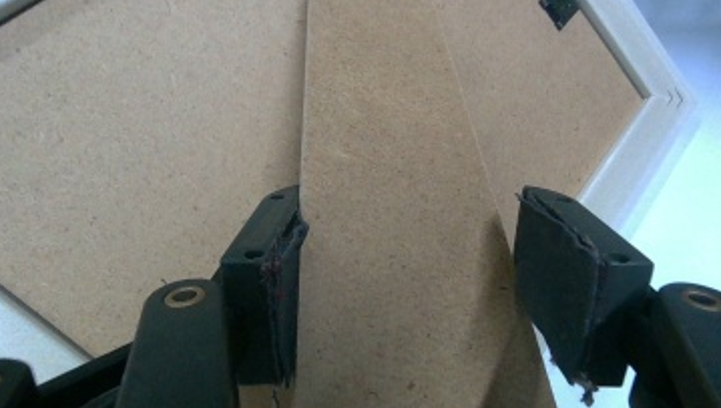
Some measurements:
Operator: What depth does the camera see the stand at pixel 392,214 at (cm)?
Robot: Around 9.8 centimeters
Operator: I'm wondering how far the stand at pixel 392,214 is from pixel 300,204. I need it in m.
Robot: Around 0.021 meters
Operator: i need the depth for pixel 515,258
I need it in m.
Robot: Around 0.096 meters
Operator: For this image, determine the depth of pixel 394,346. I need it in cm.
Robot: Around 8.1 centimeters
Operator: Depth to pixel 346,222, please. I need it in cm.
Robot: Around 9.4 centimeters
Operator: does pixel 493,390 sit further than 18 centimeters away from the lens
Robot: No
